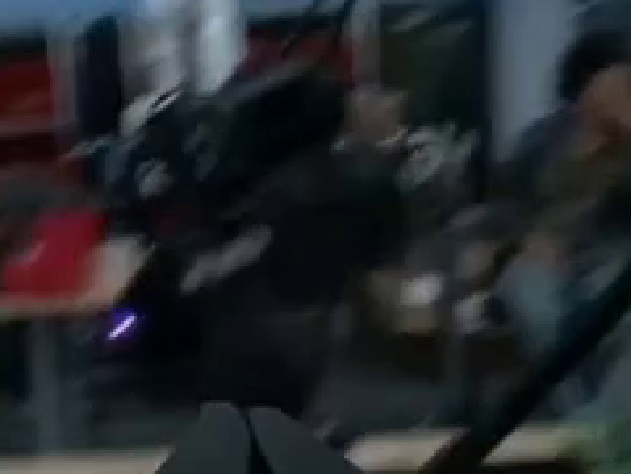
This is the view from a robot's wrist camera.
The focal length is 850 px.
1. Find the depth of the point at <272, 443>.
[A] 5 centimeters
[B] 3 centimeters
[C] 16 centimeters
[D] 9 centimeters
D
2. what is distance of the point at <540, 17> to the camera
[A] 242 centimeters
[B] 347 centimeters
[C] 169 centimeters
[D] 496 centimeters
D
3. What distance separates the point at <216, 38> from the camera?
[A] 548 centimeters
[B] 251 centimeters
B
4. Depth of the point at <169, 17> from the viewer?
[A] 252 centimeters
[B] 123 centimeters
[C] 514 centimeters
A
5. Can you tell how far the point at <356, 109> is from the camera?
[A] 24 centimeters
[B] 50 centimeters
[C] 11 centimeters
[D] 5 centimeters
B
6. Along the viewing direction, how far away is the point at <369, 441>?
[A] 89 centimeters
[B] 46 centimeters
A
